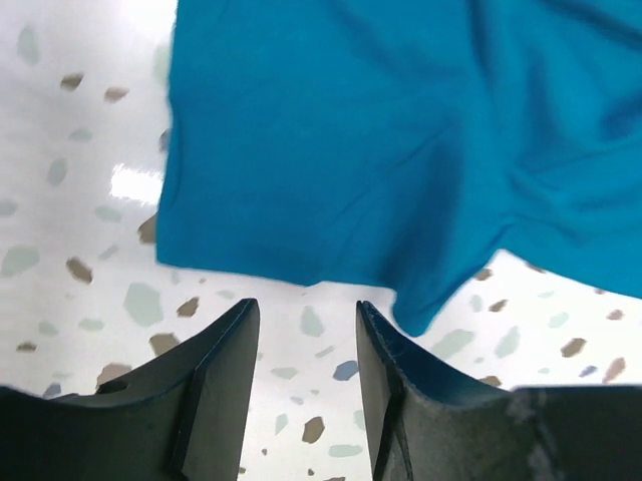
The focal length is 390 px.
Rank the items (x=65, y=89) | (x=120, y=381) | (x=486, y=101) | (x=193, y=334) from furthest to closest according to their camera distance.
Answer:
1. (x=193, y=334)
2. (x=486, y=101)
3. (x=65, y=89)
4. (x=120, y=381)

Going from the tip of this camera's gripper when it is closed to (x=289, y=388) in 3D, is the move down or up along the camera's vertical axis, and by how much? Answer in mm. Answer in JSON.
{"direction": "down", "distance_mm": 57}

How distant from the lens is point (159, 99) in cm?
16.3

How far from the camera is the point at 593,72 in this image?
18.2 cm

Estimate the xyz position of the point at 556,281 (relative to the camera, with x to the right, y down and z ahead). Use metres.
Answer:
(0.129, 0.021, 0.219)

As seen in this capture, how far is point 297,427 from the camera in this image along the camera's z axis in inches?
9.07

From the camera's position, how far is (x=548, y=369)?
0.240 meters

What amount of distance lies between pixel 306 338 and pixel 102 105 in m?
0.145

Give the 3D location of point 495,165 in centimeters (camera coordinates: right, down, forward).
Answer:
(7.9, -3.7, 18.3)

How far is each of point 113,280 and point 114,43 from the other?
10.4 cm

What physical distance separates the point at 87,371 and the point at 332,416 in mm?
136

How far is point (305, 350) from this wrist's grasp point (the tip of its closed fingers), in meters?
0.073

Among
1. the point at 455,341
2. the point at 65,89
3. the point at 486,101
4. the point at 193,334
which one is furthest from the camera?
the point at 455,341

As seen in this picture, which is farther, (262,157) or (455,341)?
(455,341)

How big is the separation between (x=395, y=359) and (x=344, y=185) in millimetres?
110

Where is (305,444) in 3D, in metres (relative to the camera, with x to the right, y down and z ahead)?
(-0.013, 0.122, 0.235)

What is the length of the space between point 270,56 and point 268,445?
0.692 feet

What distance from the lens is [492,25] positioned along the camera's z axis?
16.9 cm

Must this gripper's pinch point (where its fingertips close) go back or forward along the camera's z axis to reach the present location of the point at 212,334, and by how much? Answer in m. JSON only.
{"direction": "back", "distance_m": 0.042}

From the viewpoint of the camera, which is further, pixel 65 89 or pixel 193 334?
pixel 193 334

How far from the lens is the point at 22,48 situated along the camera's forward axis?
0.495 feet

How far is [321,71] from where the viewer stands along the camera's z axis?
16.7 centimetres

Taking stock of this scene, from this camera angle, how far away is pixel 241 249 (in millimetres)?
189

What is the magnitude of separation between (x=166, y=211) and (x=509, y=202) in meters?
0.164

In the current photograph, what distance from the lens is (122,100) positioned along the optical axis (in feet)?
0.529

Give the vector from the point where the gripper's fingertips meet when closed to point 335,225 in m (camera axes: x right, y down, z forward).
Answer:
(0.012, -0.033, 0.042)

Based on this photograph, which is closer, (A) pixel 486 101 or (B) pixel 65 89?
(B) pixel 65 89
